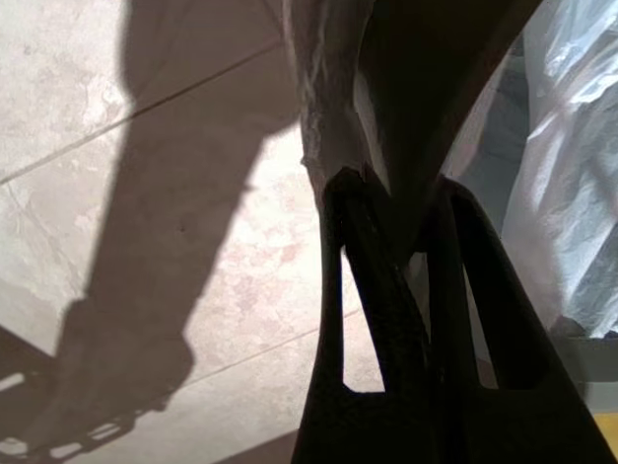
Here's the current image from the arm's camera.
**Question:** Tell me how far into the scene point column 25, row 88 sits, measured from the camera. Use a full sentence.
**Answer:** Point column 25, row 88 appears at a camera distance of 0.412 meters.

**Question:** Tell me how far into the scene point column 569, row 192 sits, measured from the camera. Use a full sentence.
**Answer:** Point column 569, row 192 appears at a camera distance of 0.190 meters.

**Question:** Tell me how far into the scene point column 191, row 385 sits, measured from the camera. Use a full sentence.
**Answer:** Point column 191, row 385 appears at a camera distance of 0.681 meters.

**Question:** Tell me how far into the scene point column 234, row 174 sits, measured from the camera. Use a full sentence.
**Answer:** Point column 234, row 174 appears at a camera distance of 0.487 meters.

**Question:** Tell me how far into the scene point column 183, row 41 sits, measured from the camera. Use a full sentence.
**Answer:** Point column 183, row 41 appears at a camera distance of 0.406 meters.

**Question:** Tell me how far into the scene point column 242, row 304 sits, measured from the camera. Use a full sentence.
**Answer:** Point column 242, row 304 appears at a camera distance of 0.600 meters.

